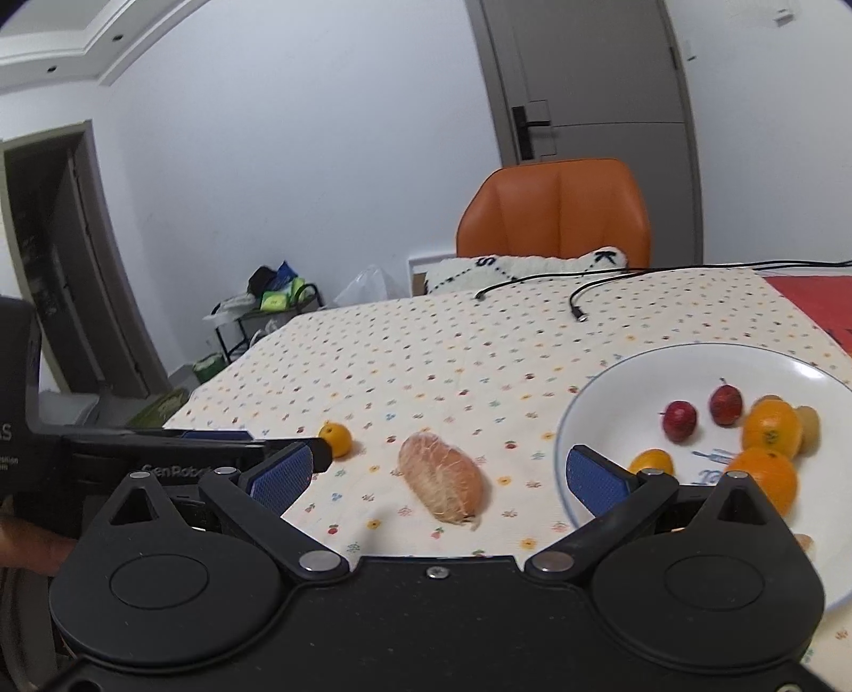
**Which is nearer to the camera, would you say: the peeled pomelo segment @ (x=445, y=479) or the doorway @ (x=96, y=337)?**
the peeled pomelo segment

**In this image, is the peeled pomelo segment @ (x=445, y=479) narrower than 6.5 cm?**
yes

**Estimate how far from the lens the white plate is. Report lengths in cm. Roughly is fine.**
22 cm

